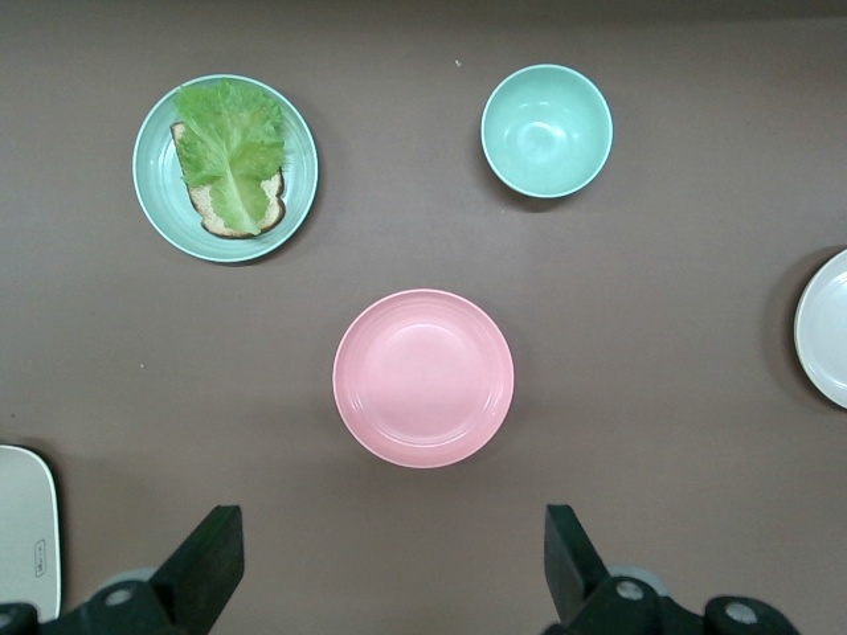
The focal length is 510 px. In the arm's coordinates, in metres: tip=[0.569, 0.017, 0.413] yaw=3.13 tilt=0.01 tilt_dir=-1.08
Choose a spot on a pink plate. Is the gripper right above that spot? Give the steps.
Pink plate: pixel (421, 373)
Going straight down, the gripper lands at: (420, 348)
Offset right in the picture ~ 0.000 m
Offset up in the picture ~ -0.028 m
Picture right, in the arm's axes = (cos(yaw), sin(yaw)) = (cos(3.13), sin(3.13)) = (-1.000, 0.012)
Picture up, in the arm's axes = (-sin(yaw), cos(yaw)) = (-0.012, -1.000)
Move = offset right * picture right + offset up * picture up = 0.000 * (-1.000, 0.012) + (-0.028) * (-0.012, -1.000) = (0.000, 0.028) m
Goal = tip + move = (0.569, 0.017) + (0.000, 0.028) = (0.569, 0.045) m
Length of the move = sqrt(0.000**2 + 0.028**2) = 0.028 m
Lined up (within 0.02 m)? 0.028 >= 0.02, so no
